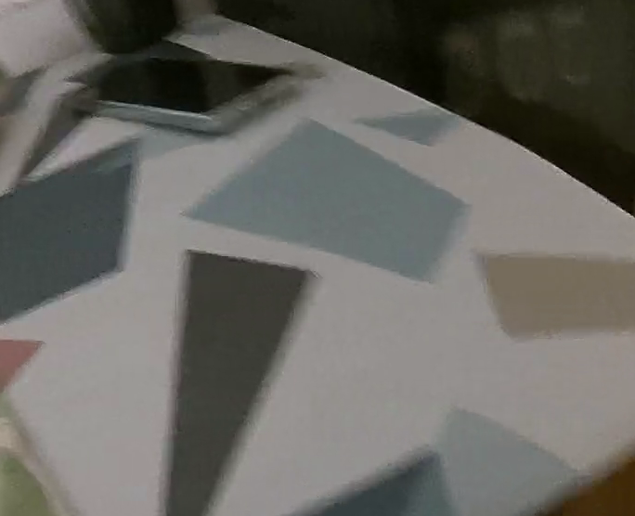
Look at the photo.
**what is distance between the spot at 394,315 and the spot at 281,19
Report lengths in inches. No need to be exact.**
16 inches

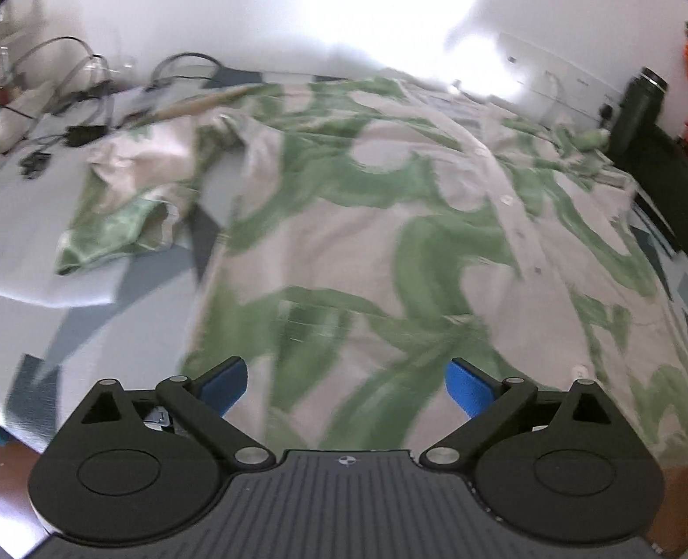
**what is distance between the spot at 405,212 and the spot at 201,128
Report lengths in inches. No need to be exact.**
9 inches

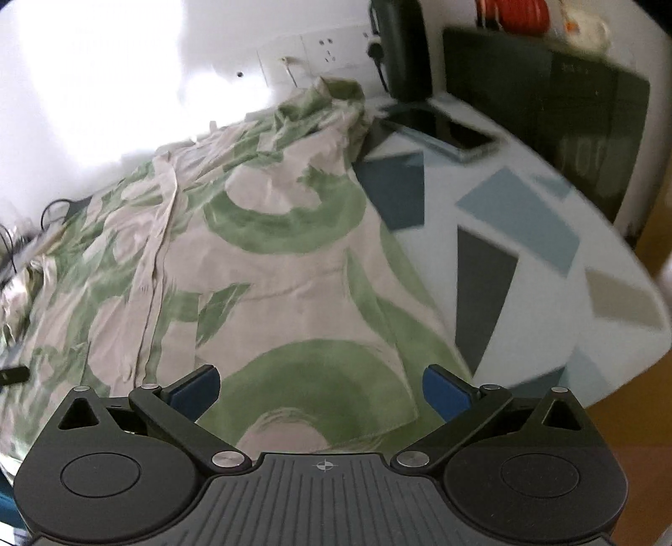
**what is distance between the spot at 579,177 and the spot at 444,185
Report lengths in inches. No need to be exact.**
13 inches

